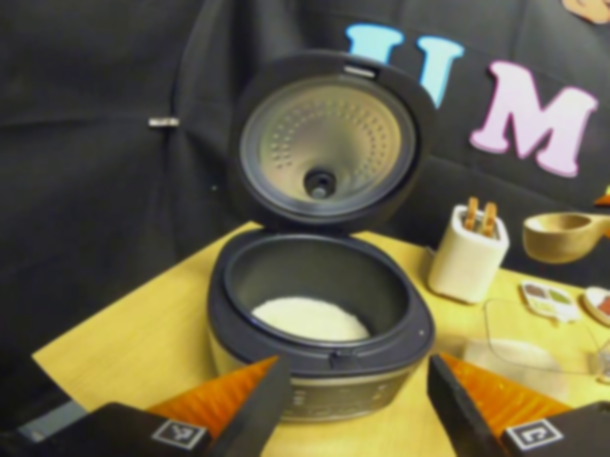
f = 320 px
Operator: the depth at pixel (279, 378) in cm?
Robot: ~13 centimeters
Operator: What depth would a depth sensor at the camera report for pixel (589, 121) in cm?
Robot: ~55 centimeters
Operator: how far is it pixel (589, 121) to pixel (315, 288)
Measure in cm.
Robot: ~91 centimeters
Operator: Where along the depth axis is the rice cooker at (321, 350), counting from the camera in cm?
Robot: ~23 centimeters
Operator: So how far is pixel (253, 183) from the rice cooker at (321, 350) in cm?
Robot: ~23 centimeters
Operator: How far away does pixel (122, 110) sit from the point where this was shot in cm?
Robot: ~67 centimeters
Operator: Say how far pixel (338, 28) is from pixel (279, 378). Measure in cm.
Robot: ~90 centimeters
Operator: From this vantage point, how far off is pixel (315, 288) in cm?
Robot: ~42 centimeters
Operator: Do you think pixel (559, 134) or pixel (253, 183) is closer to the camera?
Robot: pixel (253, 183)
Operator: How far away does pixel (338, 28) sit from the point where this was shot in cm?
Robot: ~69 centimeters
